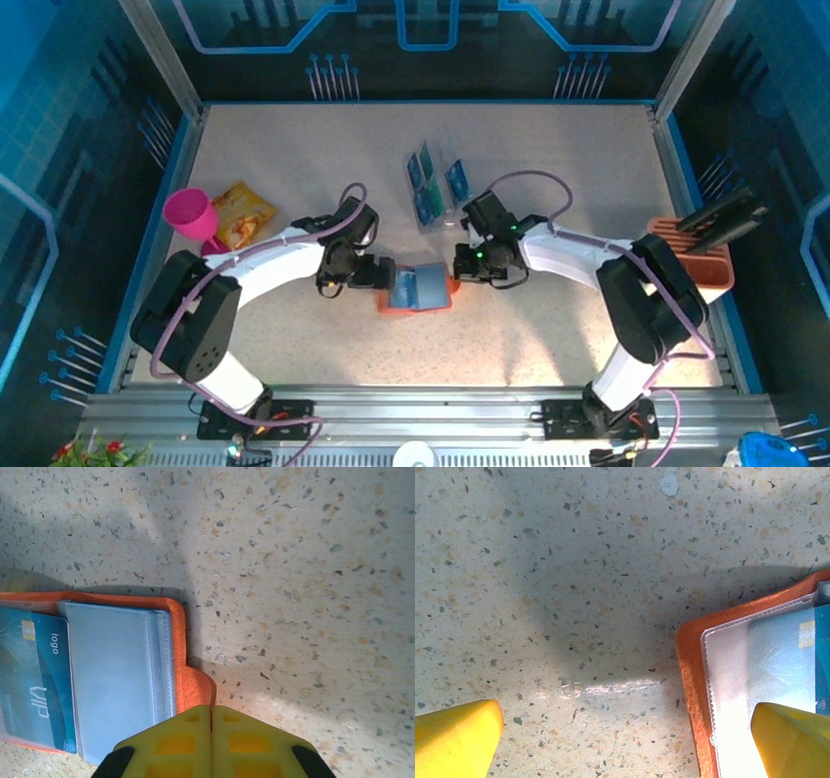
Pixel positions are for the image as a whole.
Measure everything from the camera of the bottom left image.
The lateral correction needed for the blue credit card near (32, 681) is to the left.
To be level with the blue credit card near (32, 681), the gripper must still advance 4.0 centimetres.
